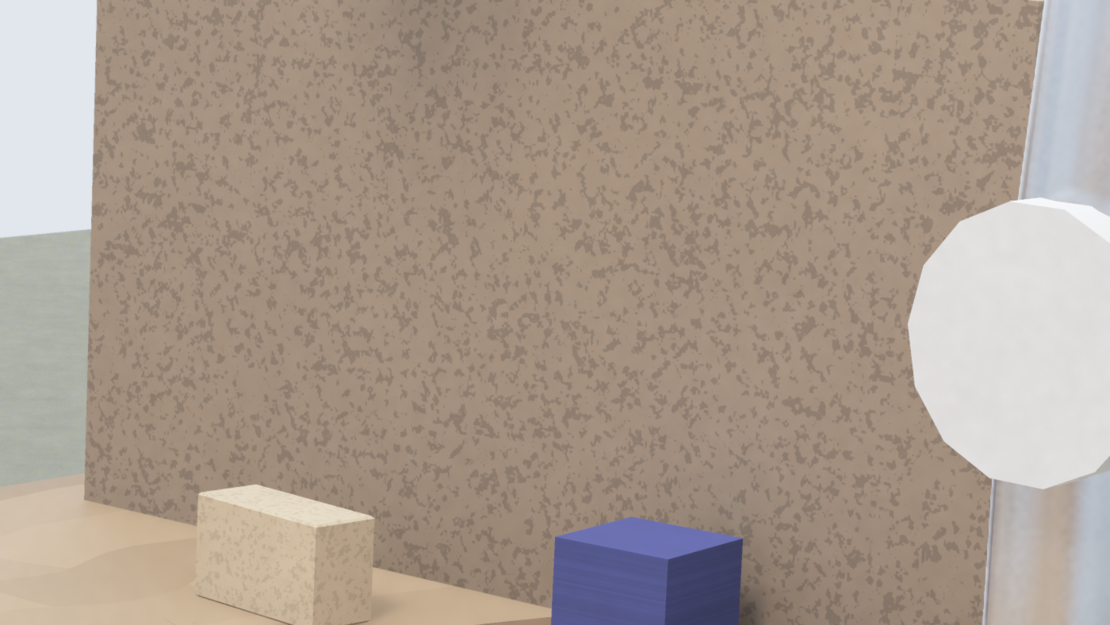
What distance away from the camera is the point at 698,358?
116.9 centimetres

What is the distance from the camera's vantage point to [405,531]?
4.119 ft

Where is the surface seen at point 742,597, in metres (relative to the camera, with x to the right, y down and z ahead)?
(0.061, 0.093, 1.167)

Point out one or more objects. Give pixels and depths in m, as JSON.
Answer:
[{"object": "box", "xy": [284, 556], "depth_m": 1.178}]

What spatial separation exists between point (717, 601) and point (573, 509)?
0.09 meters

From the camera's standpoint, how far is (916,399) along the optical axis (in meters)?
1.12

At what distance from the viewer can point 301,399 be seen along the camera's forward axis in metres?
1.28

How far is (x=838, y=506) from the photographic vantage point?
3.741 feet

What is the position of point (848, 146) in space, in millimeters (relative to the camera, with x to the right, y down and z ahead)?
(92, -52, 1125)

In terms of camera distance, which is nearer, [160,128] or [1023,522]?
[1023,522]

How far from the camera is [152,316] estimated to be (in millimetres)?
1323

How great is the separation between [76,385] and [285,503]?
13.667 ft

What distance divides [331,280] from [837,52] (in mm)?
231

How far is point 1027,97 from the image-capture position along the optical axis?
108.3 cm

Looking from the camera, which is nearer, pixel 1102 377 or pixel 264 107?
pixel 1102 377

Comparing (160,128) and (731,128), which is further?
(160,128)

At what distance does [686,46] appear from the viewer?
116.0cm

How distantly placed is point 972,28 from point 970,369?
0.22m
